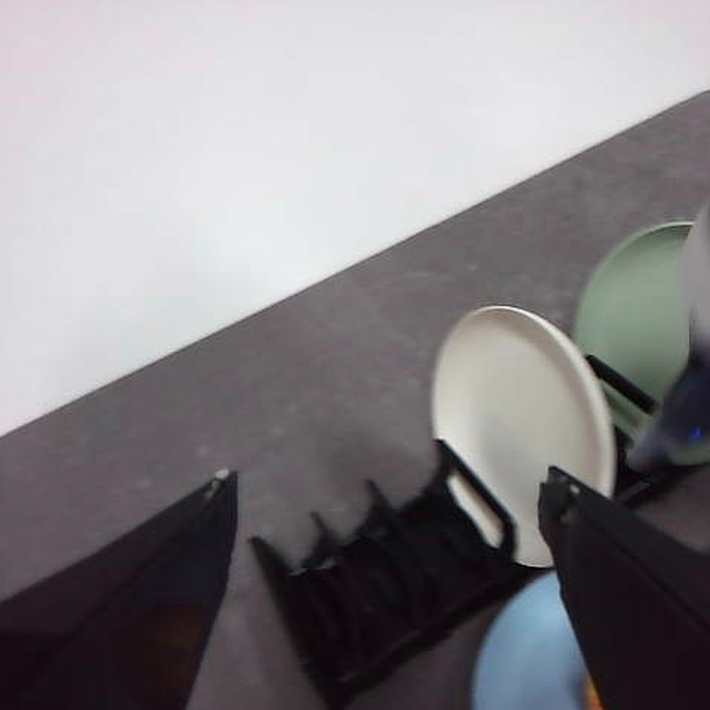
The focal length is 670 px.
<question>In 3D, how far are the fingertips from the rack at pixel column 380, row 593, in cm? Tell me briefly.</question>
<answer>The distance separating the rack at pixel column 380, row 593 from the fingertips is 44.1 cm.</answer>
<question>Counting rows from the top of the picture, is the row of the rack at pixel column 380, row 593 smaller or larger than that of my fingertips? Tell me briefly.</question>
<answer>The row number is larger for the rack at pixel column 380, row 593.</answer>
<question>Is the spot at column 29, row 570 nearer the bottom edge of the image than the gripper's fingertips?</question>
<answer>Yes.</answer>
